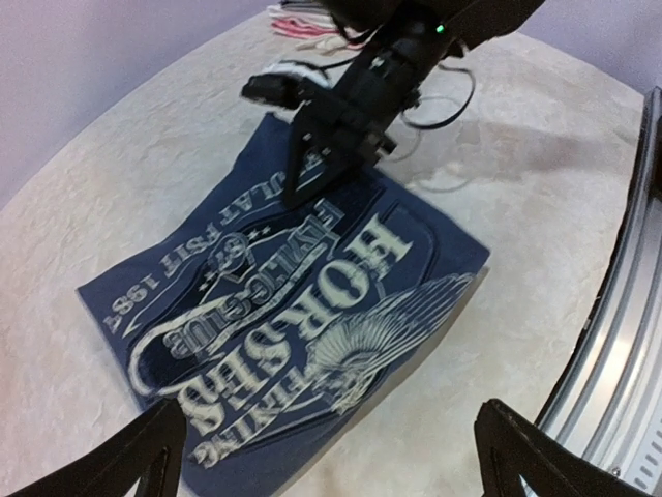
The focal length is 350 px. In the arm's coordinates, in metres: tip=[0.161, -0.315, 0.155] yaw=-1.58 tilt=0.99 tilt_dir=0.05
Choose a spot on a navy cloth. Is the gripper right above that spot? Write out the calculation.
Navy cloth: pixel (270, 316)
Where the gripper would land: (349, 433)
Gap right in the picture ≈ -0.058 m
Gap up in the picture ≈ 0.087 m
Picture right, in the arm's axes = (cos(yaw), sin(yaw)) = (cos(-1.58), sin(-1.58)) = (-0.009, -1.000)
Picture up, in the arm's axes = (-sin(yaw), cos(yaw)) = (1.000, -0.009)
Move = gap right × picture right + gap up × picture up = -0.058 × (-0.009, -1.000) + 0.087 × (1.000, -0.009) = (0.088, 0.057) m
Goal = tip + move = (0.161, -0.315) + (0.088, 0.057) = (0.249, -0.258) m
Distance to move = √(0.088² + 0.057²) = 0.105 m
Lined up (within 0.02 m)? 0.105 ≥ 0.02, so no
